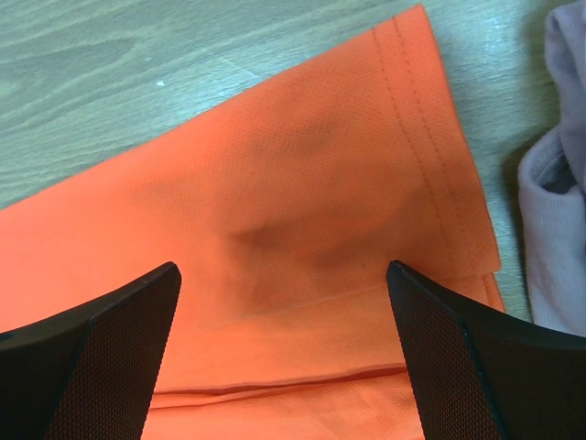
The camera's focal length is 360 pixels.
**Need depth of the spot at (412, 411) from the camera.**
16.3 cm

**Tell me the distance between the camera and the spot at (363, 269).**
15.4 cm

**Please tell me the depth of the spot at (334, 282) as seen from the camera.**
15.9 cm

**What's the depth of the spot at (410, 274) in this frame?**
12.5 cm

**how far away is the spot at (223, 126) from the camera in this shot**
14.8 cm

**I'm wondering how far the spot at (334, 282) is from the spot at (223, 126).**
8.2 cm

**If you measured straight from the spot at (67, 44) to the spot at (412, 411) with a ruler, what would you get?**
23.2 cm

